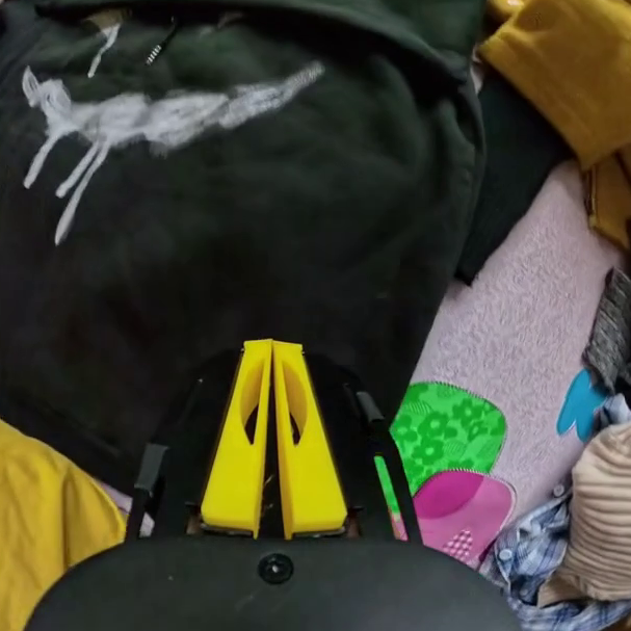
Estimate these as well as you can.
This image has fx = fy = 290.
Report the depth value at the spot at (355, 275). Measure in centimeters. Approx. 21.4 centimeters
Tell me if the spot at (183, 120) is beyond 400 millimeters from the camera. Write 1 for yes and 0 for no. 0
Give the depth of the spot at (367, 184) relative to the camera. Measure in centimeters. Approx. 20.7 centimeters
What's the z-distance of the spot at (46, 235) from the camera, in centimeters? Approx. 18.5 centimeters
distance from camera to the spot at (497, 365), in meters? Approx. 0.245 meters
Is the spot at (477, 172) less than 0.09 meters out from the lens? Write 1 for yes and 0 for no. 0
